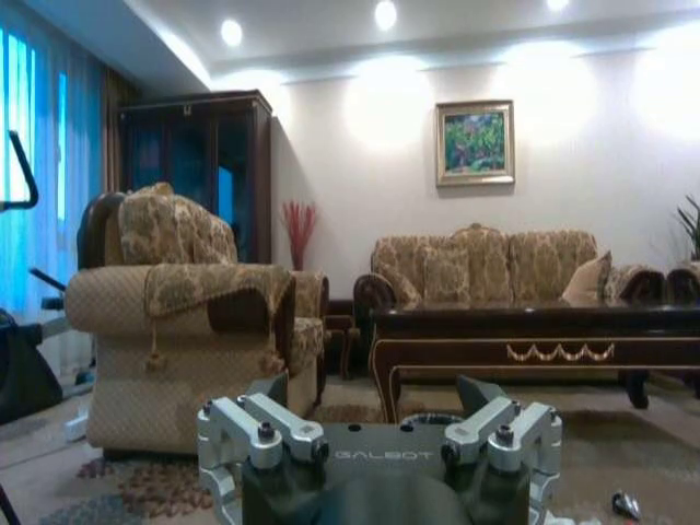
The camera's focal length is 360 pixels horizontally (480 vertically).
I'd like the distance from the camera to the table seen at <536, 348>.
Somewhere near 5.1 ft.
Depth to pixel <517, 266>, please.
Pixel <517, 266> sits about 10.6 ft away.
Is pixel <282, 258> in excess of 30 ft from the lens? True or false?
False
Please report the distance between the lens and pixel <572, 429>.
Roughly 6.1 ft.
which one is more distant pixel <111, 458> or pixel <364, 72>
Pixel <364, 72>, by depth.
